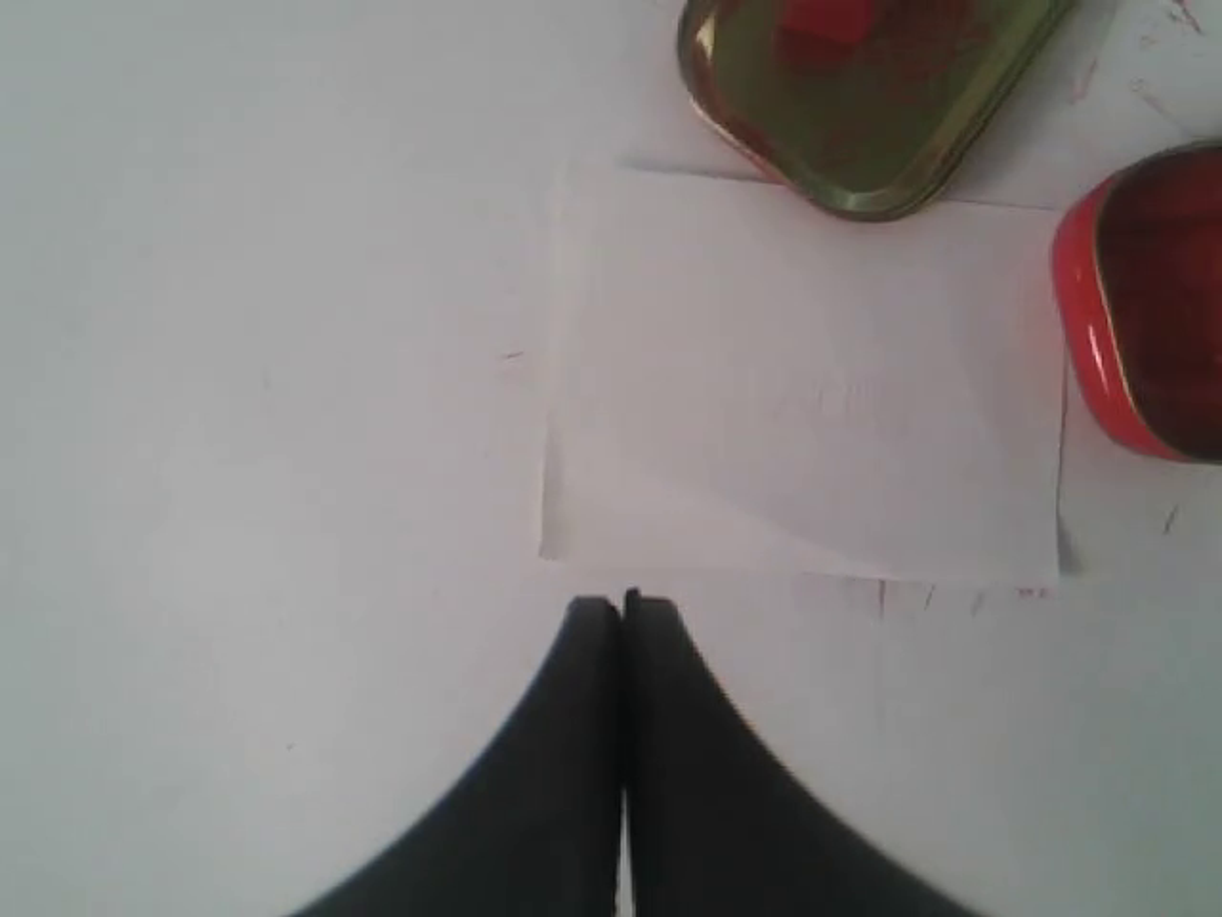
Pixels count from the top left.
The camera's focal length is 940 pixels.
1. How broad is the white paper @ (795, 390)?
9.8 cm
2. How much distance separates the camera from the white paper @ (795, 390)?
25.6 cm
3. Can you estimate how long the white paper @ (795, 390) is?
13.9 cm
